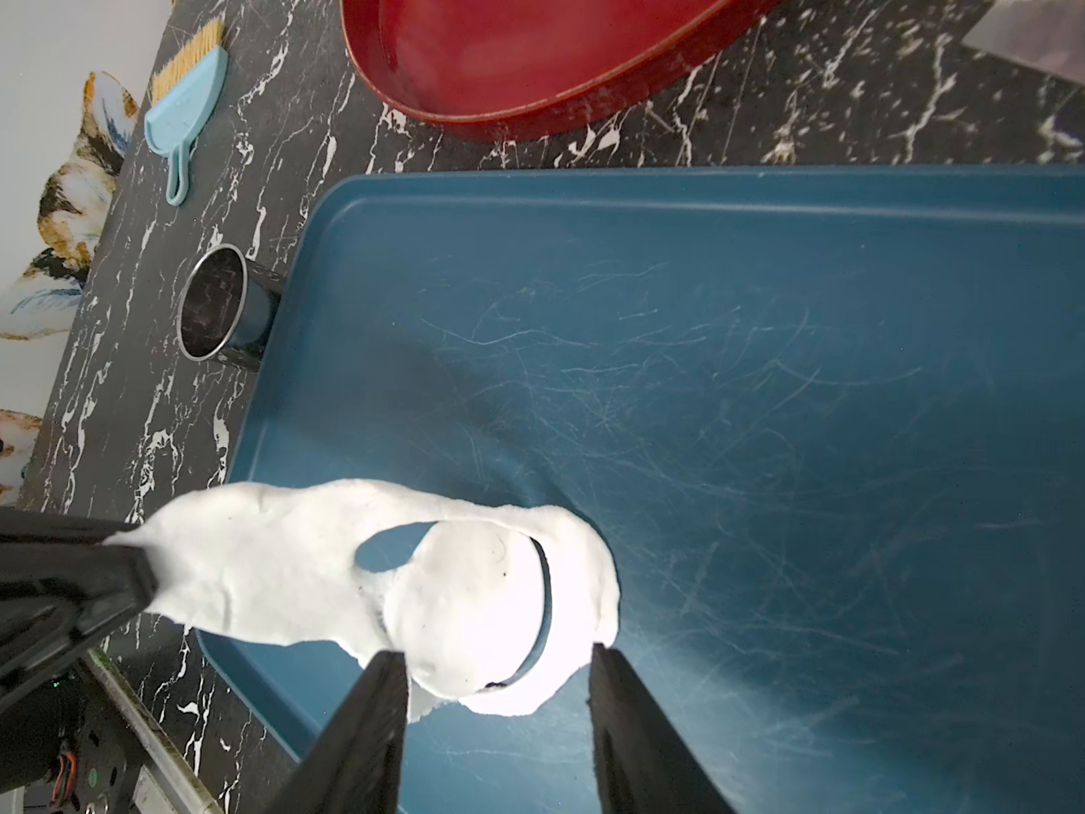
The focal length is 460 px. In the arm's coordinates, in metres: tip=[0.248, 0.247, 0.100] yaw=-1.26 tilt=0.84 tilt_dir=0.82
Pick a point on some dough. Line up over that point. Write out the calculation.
Dough: at (261, 564)
Going straight down, the gripper lands at: (605, 617)
Offset right in the image ≈ -0.084 m
Offset up in the image ≈ 0.017 m
Image right, in the arm's axes = (cos(yaw), sin(yaw)) = (cos(-1.26), sin(-1.26)) = (0.306, -0.952)
Image up, in the arm's axes = (-sin(yaw), cos(yaw)) = (0.952, 0.306)
Move = offset right × image right + offset up × image up = -0.084 × (0.306, -0.952) + 0.017 × (0.952, 0.306) = (-0.010, 0.085) m
Goal = tip + move = (0.248, 0.247) + (-0.010, 0.085) = (0.238, 0.332) m
Distance to move = √((-0.010)² + 0.085²) = 0.086 m
Lined up already (within 0.02 m)? 0.086 ≥ 0.02, so no
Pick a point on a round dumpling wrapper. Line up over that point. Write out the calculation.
Round dumpling wrapper: at (466, 606)
Going straight down, the gripper lands at: (605, 617)
Offset right in the image ≈ -0.051 m
Offset up in the image ≈ 0.001 m
Image right, in the arm's axes = (cos(yaw), sin(yaw)) = (cos(-1.26), sin(-1.26)) = (0.306, -0.952)
Image up, in the arm's axes = (-sin(yaw), cos(yaw)) = (0.952, 0.306)
Move = offset right × image right + offset up × image up = -0.051 × (0.306, -0.952) + 0.001 × (0.952, 0.306) = (-0.015, 0.049) m
Goal = tip + move = (0.248, 0.247) + (-0.015, 0.049) = (0.233, 0.296) m
Distance to move = √((-0.015)² + 0.049²) = 0.051 m
Lined up already (within 0.02 m)? 0.051 ≥ 0.02, so no
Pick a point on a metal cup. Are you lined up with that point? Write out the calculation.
Metal cup: at (224, 302)
Going straight down, the gripper lands at: (605, 617)
Offset right in the image ≈ -0.234 m
Offset up in the image ≈ 0.159 m
Image right, in the arm's axes = (cos(yaw), sin(yaw)) = (cos(-1.26), sin(-1.26)) = (0.306, -0.952)
Image up, in the arm's axes = (-sin(yaw), cos(yaw)) = (0.952, 0.306)
Move = offset right × image right + offset up × image up = -0.234 × (0.306, -0.952) + 0.159 × (0.952, 0.306) = (0.080, 0.271) m
Goal = tip + move = (0.248, 0.247) + (0.080, 0.271) = (0.328, 0.518) m
Distance to move = √(0.080² + 0.271²) = 0.283 m
Lined up (within 0.02 m)? 0.283 ≥ 0.02, so no
